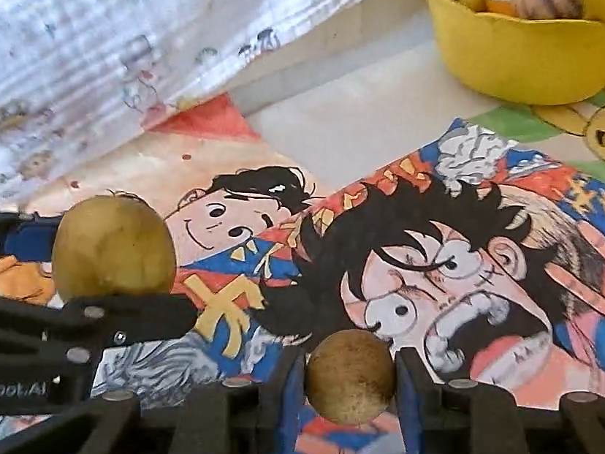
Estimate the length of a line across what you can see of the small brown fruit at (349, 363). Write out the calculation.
Real span ≈ 2.5 cm
Edge pixels: (349, 329), (349, 425)
Span in the image = 425 - 329 = 96 px
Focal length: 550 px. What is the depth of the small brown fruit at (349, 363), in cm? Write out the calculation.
Depth = focal length * real span / span in the image = 550 * 2.5 / 96 = 14.3 cm
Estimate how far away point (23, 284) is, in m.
0.33
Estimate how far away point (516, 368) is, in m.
0.26
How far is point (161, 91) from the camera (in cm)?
38.5
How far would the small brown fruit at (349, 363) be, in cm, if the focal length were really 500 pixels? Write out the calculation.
Depth = focal length * real span / span in the image = 500 * 2.5 / 96 = 13.0 cm
